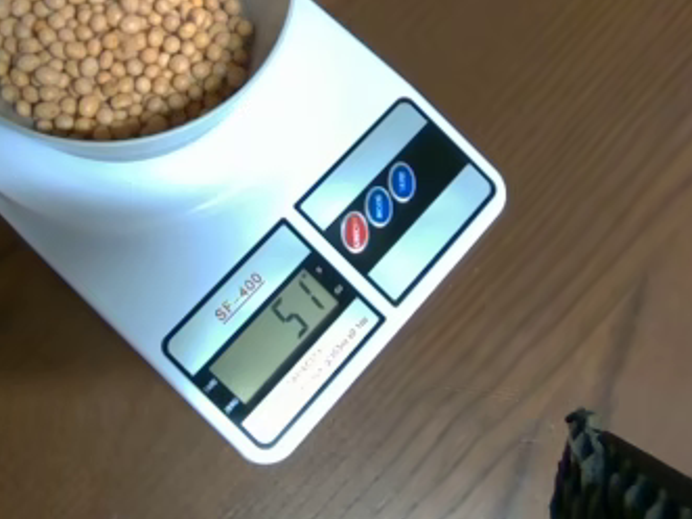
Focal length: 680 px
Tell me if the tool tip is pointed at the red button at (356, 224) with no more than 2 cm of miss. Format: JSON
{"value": false}
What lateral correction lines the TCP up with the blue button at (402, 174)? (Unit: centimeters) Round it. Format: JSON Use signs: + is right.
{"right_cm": 6}
